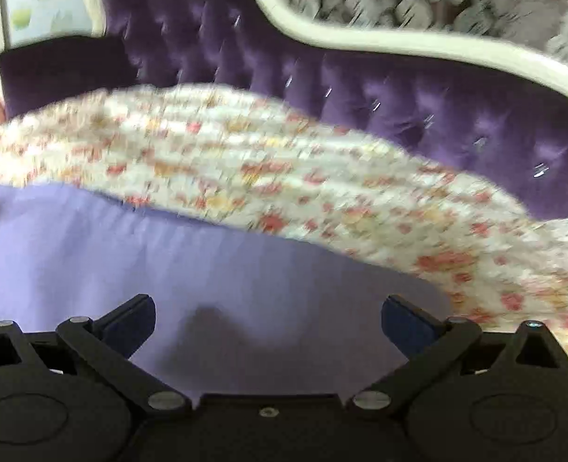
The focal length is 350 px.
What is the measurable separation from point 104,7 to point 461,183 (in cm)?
87.9

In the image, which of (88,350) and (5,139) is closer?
(88,350)

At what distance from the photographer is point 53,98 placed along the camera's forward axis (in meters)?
0.62

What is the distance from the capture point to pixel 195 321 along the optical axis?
0.17m

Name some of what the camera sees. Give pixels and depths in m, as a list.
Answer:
- tufted purple headboard (407, 99): 0.478 m
- floral cover (500, 263): 0.294 m

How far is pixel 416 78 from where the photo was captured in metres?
0.46

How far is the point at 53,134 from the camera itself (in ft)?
1.43

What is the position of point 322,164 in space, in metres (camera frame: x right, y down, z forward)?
(0.049, -0.084, 0.439)

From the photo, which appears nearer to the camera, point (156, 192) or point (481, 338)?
point (481, 338)

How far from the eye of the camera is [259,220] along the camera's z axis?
12.16 inches

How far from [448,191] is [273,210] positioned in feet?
0.78

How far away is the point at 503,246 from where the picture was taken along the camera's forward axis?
0.32 meters

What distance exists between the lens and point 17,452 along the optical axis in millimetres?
34

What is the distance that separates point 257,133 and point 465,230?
1.062 feet

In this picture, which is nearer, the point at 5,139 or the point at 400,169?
the point at 400,169

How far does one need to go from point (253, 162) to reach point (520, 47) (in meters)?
0.42

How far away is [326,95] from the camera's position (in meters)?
0.58

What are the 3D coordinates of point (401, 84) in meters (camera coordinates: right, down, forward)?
(0.180, -0.220, 0.478)
